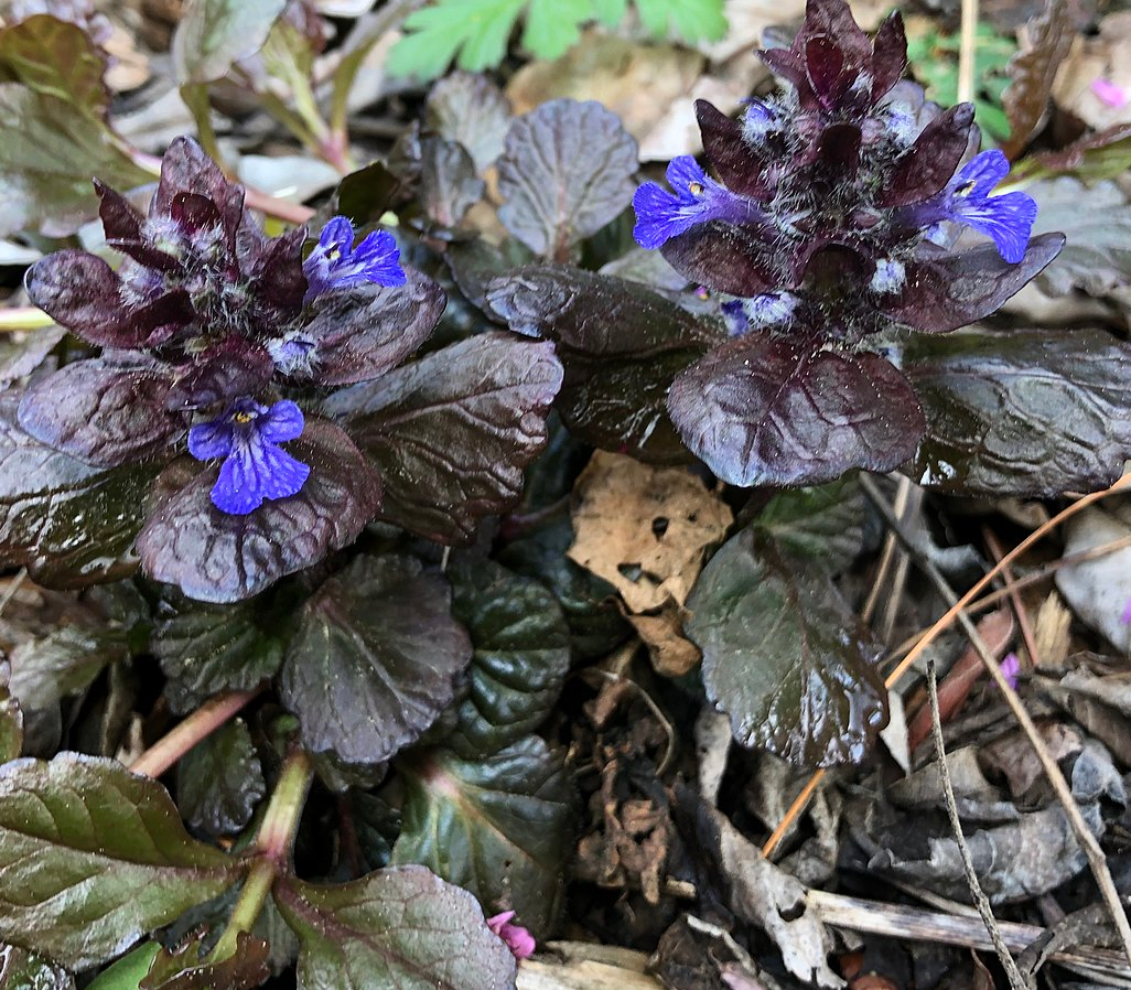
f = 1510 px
In this image, the depth of pixel (589, 387) is roughly one hundred eighty-one millimetres.
The straight-line distance between pixel (614, 609) and the flower cluster at (225, 373) is sixty-eight millimetres.
The picture puts the flower cluster at (225, 373) at a depth of one hundred fifty-six millimetres.
The 3D distance between pixel (79, 146) and the thin dry stick at (885, 555) comes to one hundred twenty-seven millimetres.
The camera's distance to pixel (946, 32) comes out to two hundred forty-four millimetres.
In terms of distance to the camera, between the dark purple leaf at (794, 411) and the thin dry stick at (885, 555) the larger belongs to the thin dry stick.
The z-distance from the camera to the green leaf at (786, 655) is one hundred eighty-two millimetres.
